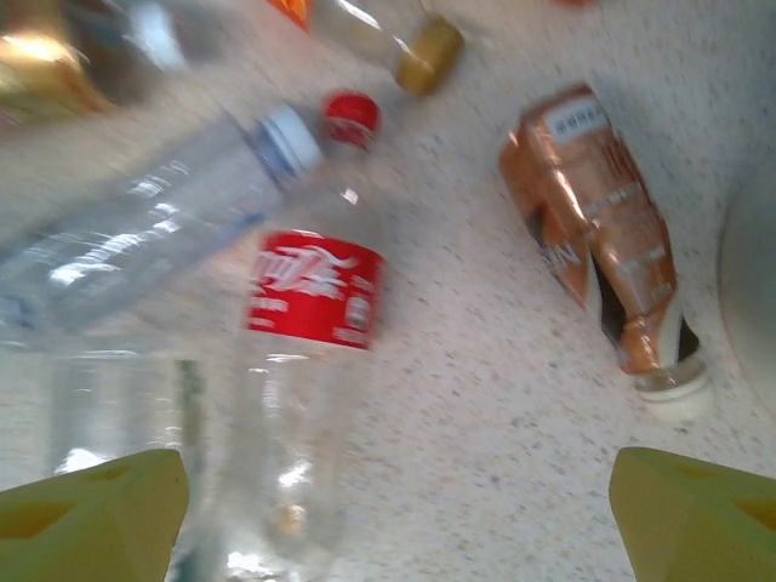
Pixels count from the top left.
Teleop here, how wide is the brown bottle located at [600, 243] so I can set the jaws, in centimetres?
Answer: roughly 5.1 centimetres
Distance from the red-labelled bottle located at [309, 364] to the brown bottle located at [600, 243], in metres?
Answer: roughly 0.159 metres
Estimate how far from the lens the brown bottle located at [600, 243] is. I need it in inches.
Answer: roughly 8.3 inches
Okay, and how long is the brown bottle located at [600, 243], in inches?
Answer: roughly 6.4 inches
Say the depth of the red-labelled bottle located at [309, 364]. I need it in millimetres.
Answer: roughly 261 millimetres
